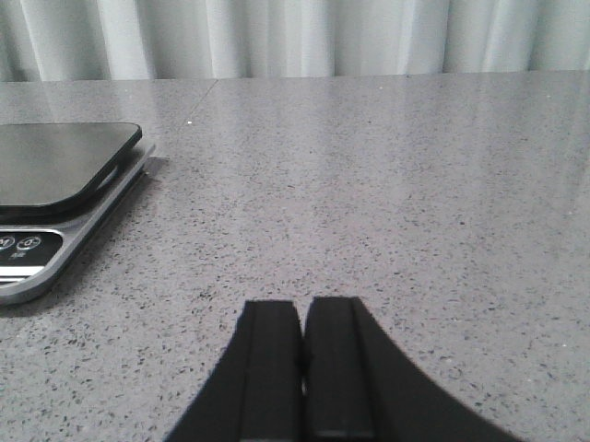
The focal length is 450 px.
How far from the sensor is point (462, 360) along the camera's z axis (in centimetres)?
19.8

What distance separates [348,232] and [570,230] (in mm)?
137

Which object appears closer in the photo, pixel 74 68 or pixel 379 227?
pixel 379 227

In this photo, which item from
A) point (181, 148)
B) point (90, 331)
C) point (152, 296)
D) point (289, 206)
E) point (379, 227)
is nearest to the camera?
point (90, 331)

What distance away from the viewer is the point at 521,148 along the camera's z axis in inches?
15.78

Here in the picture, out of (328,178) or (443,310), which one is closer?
(443,310)

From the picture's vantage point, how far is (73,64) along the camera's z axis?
2.261 ft

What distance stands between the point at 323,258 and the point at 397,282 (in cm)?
4.6

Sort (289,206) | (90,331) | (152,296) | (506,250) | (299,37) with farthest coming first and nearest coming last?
1. (299,37)
2. (289,206)
3. (506,250)
4. (152,296)
5. (90,331)

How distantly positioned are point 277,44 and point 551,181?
17.90 inches

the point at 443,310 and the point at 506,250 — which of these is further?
the point at 506,250

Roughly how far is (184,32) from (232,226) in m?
0.48

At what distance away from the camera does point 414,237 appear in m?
0.28

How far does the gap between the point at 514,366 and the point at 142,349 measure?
0.538ft

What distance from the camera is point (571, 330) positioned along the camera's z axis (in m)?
0.21

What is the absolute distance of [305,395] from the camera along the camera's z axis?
0.259ft

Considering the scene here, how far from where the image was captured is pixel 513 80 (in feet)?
1.98

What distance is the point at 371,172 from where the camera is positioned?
367mm

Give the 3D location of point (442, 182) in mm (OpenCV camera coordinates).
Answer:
(115, -21, 348)

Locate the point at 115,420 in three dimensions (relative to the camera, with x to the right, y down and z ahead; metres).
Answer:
(-0.069, 0.082, 0.178)

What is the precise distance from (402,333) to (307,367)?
140 millimetres

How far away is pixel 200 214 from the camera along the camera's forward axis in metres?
0.32

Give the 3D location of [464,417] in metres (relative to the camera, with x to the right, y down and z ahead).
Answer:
(0.024, 0.029, 0.065)
